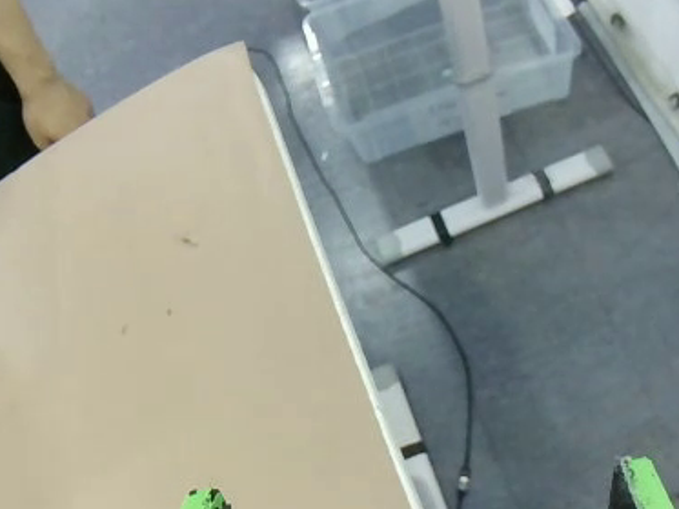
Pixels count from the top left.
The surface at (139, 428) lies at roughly 36.0 cm from the camera.
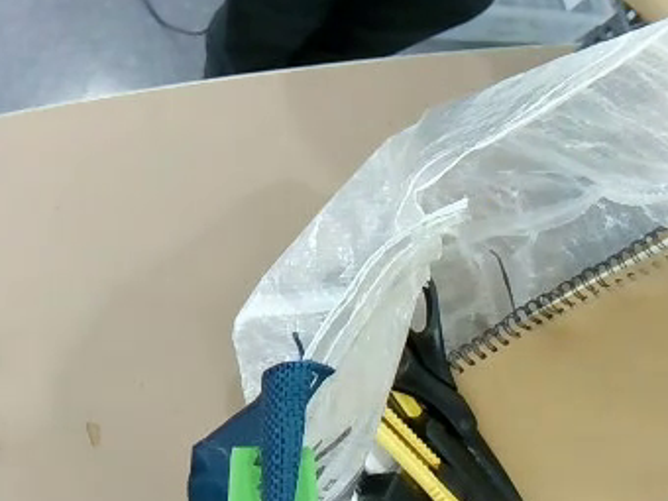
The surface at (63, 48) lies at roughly 129.0 cm from the camera.
